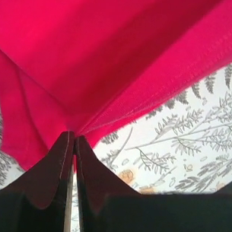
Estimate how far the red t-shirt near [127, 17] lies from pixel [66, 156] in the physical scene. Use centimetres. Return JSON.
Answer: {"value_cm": 11}
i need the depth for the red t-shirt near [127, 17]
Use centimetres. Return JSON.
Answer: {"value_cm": 19}
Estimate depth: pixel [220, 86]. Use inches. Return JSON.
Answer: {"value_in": 11}
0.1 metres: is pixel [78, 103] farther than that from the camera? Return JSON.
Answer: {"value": true}
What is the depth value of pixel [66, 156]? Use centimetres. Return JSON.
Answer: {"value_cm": 11}
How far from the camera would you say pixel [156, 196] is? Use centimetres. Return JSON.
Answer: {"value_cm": 3}
